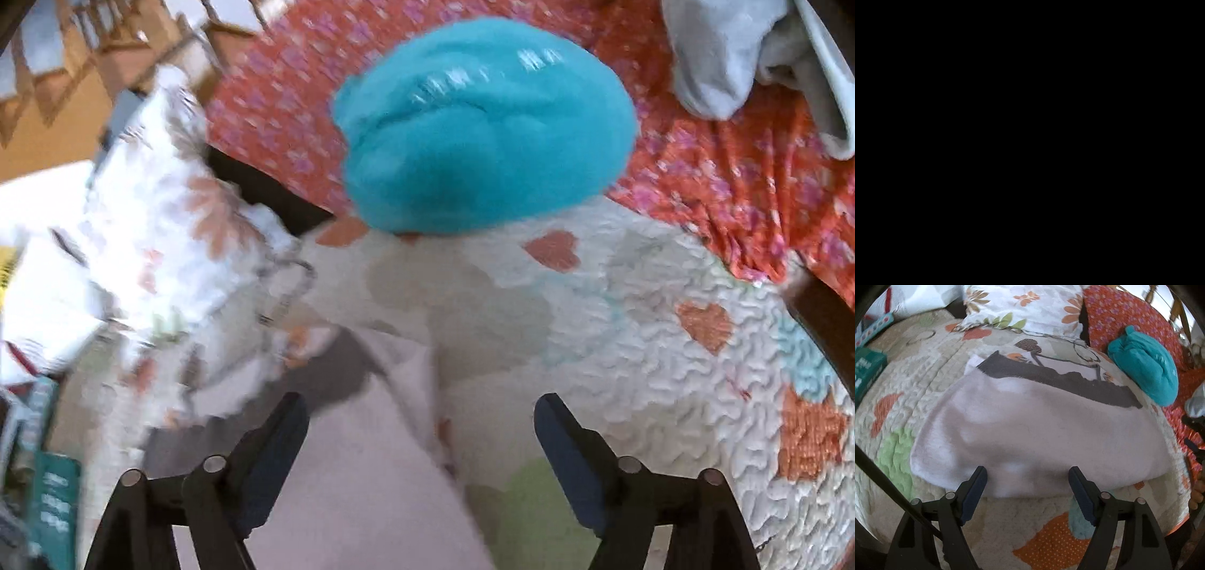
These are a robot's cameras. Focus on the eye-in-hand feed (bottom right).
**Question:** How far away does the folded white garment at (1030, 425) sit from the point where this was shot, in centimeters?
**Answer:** around 15.6 centimeters

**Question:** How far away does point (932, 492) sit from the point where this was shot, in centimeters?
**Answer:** around 10.7 centimeters

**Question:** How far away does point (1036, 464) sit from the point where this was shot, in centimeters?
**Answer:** around 13.4 centimeters

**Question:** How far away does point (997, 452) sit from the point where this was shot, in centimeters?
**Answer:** around 13.2 centimeters

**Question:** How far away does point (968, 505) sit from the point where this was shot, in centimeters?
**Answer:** around 6.8 centimeters

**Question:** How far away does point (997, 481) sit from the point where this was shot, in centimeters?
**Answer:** around 12.4 centimeters

